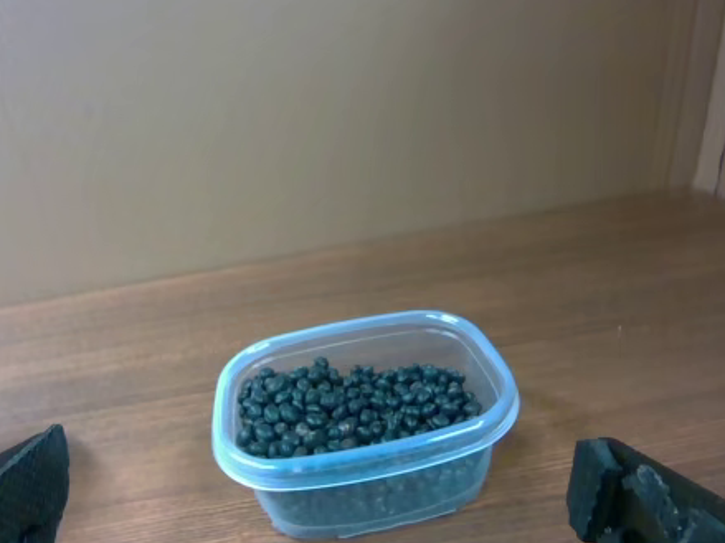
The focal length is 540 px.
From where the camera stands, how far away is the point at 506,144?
626 millimetres

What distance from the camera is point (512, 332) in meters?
0.447

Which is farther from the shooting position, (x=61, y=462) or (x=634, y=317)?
(x=634, y=317)

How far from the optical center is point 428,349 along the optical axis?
13.72 inches

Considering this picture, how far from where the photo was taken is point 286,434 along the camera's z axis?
274 millimetres

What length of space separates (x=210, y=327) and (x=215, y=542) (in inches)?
9.48

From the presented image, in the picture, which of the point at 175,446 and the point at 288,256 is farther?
the point at 288,256

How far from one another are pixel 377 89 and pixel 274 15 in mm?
128

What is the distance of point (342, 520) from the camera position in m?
0.278

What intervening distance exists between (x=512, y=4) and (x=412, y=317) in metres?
0.392

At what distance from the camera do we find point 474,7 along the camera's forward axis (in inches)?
21.72

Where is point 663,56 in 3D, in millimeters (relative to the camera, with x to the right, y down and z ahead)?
(335, -240, 614)

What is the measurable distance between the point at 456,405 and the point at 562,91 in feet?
1.442

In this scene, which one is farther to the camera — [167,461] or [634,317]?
[634,317]

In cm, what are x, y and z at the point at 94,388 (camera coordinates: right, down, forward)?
(-22.4, 9.8, 43.4)

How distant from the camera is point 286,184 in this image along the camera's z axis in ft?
1.960

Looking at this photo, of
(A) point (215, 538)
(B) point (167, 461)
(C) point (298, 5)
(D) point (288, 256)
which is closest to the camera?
(A) point (215, 538)

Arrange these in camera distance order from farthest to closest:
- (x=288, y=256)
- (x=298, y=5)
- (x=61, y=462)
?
(x=288, y=256) > (x=298, y=5) > (x=61, y=462)

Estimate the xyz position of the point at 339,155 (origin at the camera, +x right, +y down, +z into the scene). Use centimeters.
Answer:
(-2.7, -12.8, 59.4)

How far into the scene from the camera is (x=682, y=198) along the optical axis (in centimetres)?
65.5

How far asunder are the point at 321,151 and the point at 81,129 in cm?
25.1

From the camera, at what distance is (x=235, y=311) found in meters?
0.527

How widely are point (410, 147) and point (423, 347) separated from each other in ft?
1.046
